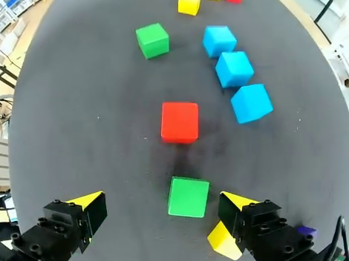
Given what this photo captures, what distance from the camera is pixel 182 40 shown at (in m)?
0.181

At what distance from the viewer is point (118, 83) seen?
16.5 cm

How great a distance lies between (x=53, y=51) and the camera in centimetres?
18.6

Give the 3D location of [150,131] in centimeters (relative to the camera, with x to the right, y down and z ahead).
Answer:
(-2.3, 0.1, 15.2)

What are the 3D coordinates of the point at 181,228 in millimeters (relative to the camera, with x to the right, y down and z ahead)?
(7, 93, 129)

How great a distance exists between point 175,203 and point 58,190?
14.0 cm

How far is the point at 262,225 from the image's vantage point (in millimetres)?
55

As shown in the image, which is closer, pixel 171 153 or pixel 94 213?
pixel 94 213

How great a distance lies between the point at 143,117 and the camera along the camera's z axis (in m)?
0.155

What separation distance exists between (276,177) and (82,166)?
21.0 cm

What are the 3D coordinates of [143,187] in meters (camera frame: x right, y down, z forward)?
(-0.029, 0.053, 0.139)

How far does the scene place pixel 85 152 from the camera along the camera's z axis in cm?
14.7

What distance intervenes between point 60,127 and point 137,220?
5.46 inches

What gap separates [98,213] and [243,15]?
33.4cm

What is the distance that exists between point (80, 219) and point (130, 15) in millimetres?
270

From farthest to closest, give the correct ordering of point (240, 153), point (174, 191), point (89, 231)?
point (240, 153) → point (174, 191) → point (89, 231)

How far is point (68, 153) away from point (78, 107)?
55mm

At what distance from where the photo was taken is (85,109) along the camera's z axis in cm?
15.8

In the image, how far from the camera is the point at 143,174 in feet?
0.467

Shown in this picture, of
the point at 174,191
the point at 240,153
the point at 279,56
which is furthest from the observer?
the point at 279,56

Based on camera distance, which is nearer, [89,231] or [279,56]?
[89,231]

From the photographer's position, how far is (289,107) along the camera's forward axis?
15.9 centimetres

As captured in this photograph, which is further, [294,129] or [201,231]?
[294,129]
